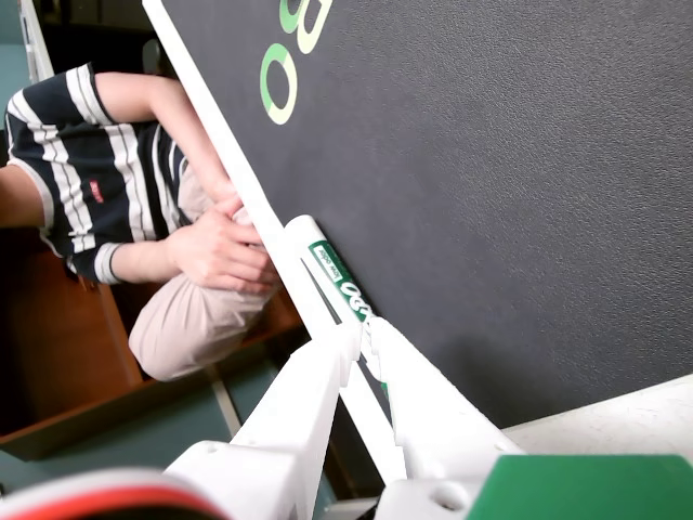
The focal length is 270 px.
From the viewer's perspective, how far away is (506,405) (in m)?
0.12

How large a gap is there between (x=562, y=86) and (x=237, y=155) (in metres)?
0.23

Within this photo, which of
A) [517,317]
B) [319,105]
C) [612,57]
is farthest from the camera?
[319,105]

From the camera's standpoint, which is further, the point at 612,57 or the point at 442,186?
the point at 442,186

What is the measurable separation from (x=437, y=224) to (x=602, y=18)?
3.16 inches

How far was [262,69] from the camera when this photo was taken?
19.6 cm

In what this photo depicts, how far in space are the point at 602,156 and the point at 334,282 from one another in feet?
0.41

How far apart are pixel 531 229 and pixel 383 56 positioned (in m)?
0.10

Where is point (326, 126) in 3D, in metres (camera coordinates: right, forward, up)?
(-0.008, 0.163, 0.082)

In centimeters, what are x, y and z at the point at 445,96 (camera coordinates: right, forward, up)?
(4.4, 11.0, 6.8)

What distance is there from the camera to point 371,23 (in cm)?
12.6

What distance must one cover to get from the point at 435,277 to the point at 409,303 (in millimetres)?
24

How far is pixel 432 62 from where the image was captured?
0.11 m

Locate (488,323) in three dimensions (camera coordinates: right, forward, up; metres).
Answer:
(0.067, 0.120, -0.029)

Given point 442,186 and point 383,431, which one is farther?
point 383,431

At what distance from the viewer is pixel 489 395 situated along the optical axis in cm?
12.8

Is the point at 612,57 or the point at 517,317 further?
the point at 517,317

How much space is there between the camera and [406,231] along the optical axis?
0.14 meters

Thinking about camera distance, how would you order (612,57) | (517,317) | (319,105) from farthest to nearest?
1. (319,105)
2. (517,317)
3. (612,57)

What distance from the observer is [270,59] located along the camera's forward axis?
0.18 meters

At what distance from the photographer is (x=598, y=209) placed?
0.09 metres

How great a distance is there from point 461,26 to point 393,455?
0.752 feet

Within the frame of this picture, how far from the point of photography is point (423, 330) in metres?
0.15
